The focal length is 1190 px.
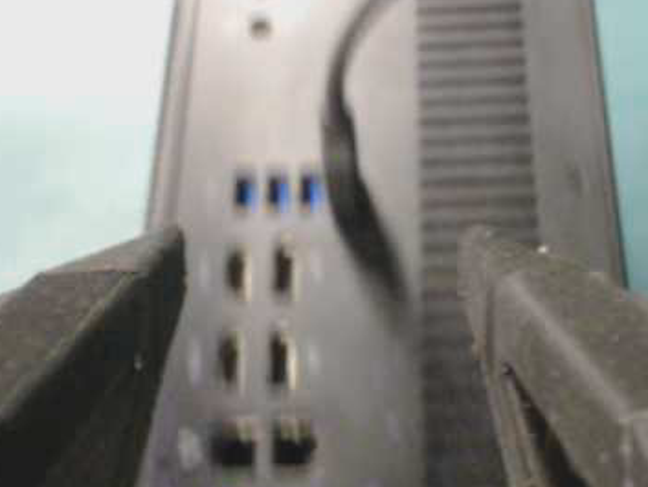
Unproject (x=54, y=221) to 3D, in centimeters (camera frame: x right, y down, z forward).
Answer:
(-10.5, -0.9, 46.7)

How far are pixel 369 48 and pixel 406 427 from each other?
0.10 metres

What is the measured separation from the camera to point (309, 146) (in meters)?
0.30

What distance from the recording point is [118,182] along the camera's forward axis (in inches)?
18.63

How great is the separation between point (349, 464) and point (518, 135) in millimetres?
93

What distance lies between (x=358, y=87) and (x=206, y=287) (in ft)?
0.22

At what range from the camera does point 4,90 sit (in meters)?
0.51

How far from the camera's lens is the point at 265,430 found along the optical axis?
0.860 feet

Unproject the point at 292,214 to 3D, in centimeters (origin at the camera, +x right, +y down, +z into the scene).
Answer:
(-0.8, -0.7, 28.8)

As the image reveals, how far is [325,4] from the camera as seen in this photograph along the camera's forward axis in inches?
12.52

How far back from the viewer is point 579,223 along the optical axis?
280mm

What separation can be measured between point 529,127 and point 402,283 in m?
0.05

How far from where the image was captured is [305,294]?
0.909 ft

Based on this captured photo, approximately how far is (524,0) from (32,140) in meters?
0.25

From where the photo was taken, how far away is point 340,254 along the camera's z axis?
0.28m

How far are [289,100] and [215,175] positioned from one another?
1.10 inches

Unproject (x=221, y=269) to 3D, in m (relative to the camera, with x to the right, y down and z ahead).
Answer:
(-0.024, 0.006, 0.282)

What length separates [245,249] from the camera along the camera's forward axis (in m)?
0.28
